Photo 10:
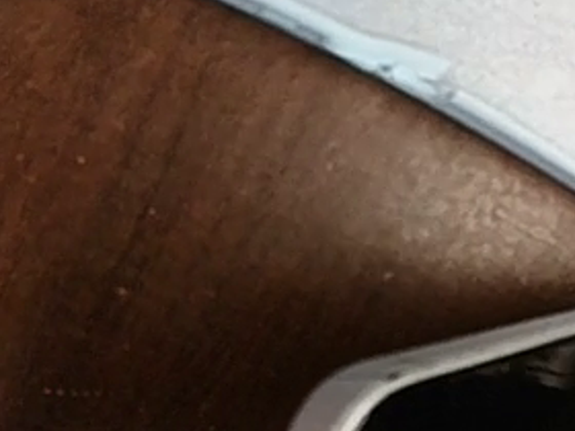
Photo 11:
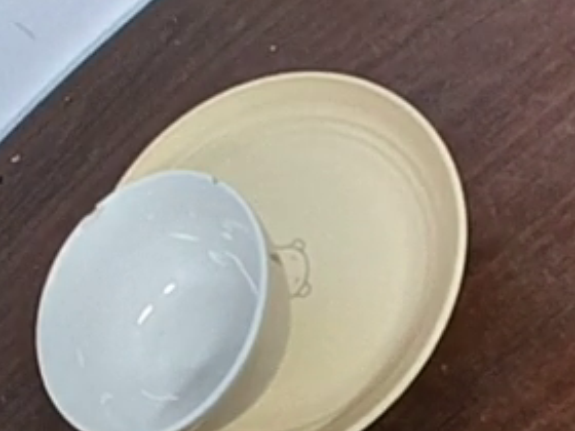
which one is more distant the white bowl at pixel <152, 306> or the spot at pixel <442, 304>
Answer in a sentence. Between the white bowl at pixel <152, 306> and the spot at pixel <442, 304>, the greater distance from the camera belongs to the white bowl at pixel <152, 306>.
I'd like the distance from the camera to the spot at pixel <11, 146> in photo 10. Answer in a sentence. Looking through the camera, the spot at pixel <11, 146> in photo 10 is about 11.7 cm away.
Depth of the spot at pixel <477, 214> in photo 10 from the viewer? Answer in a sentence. The z-distance from the camera to the spot at pixel <477, 214> in photo 10 is 13.5 cm.
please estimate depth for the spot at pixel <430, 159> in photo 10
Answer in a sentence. The photo places the spot at pixel <430, 159> in photo 10 at a depth of 13.3 cm.
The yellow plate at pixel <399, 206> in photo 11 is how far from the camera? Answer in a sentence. The range from the camera to the yellow plate at pixel <399, 206> in photo 11 is 31.1 cm.
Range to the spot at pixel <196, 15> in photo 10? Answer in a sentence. The z-distance from the camera to the spot at pixel <196, 15> in photo 10 is 12.3 cm.
